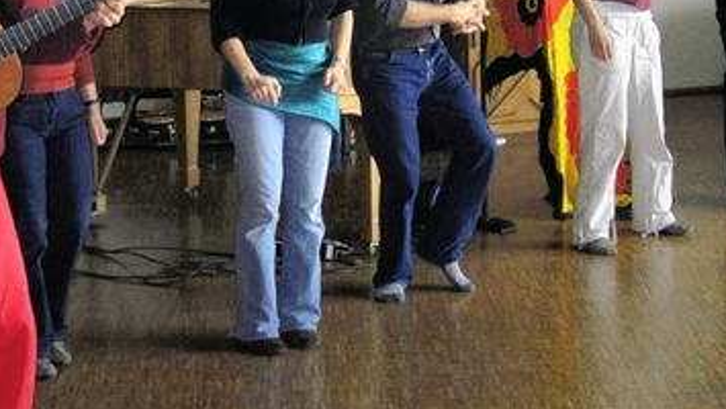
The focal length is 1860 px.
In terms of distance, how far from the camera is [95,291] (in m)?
5.80

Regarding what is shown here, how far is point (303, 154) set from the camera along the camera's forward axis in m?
4.95

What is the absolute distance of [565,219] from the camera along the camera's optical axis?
22.2 ft

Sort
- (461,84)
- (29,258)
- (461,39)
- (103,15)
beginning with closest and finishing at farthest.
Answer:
(103,15) < (29,258) < (461,84) < (461,39)

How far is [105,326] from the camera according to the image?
5.33 meters

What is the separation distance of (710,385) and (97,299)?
1998mm

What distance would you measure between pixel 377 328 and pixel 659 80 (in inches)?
63.8

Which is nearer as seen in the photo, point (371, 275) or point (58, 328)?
point (58, 328)

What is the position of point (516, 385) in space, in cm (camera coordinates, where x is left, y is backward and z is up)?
(-38, -461, -45)

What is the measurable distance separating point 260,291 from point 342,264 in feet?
3.83

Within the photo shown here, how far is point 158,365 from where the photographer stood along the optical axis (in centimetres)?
488

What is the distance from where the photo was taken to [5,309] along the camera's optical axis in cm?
370

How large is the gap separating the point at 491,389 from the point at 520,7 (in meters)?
2.59

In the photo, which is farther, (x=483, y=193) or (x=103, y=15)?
(x=483, y=193)

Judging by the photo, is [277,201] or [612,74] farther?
[612,74]

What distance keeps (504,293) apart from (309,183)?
93 centimetres

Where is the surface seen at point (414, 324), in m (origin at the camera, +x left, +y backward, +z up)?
(-0.14, -5.28, -0.34)

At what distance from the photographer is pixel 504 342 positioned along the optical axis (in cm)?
503

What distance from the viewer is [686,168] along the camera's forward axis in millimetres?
7936

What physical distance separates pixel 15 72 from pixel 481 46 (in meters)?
3.63

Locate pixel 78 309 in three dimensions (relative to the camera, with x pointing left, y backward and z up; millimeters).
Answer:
(849, -5538, -315)

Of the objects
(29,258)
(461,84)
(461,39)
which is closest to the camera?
(29,258)

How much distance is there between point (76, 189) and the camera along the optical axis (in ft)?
15.3
